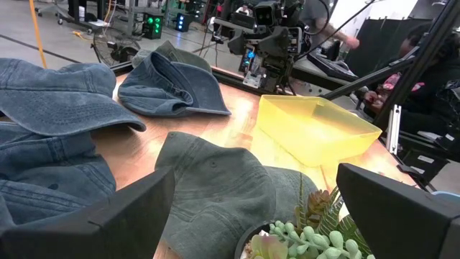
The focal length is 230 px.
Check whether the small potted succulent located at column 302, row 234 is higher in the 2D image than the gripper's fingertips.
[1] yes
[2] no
[2] no
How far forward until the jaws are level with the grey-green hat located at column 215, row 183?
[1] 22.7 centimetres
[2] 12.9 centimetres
[2] 12.9 centimetres
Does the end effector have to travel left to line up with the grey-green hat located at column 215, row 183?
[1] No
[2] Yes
[2] Yes
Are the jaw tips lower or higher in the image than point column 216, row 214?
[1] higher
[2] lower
[1] higher
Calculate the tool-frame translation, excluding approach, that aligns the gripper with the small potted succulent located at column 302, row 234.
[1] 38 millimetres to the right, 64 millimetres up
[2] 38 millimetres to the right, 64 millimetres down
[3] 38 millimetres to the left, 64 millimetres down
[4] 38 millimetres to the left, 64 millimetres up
[2] 38 millimetres to the right, 64 millimetres down
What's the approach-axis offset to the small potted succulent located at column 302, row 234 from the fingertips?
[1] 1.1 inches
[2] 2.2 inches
[1] 1.1 inches
